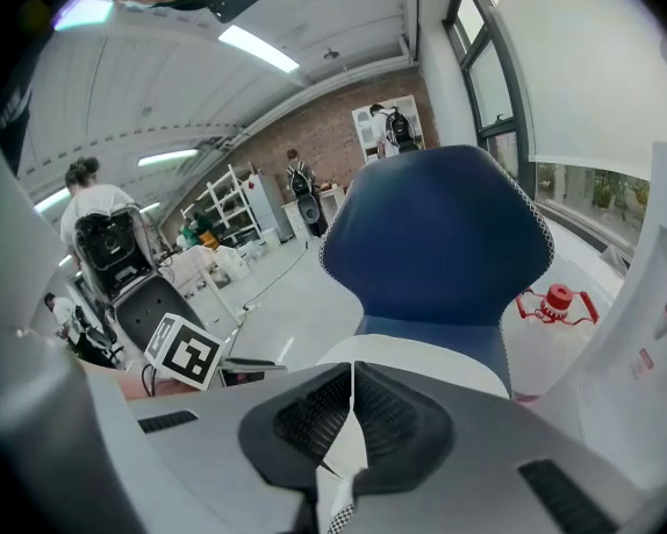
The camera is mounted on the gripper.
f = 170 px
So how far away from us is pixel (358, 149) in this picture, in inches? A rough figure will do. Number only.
117
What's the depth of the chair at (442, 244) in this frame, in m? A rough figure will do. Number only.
0.29
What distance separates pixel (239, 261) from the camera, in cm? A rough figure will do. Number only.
274
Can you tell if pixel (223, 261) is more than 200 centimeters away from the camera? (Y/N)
Y
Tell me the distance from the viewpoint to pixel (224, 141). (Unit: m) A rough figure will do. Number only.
3.31
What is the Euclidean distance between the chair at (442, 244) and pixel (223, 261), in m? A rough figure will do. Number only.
3.00
